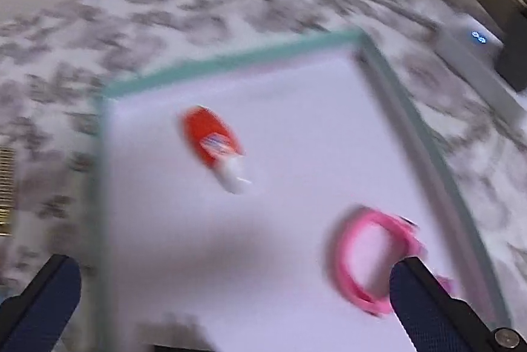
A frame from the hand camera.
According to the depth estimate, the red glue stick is 26 cm from the camera.
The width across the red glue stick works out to 3 cm.
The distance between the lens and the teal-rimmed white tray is 30 cm.
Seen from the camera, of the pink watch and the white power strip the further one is the white power strip.
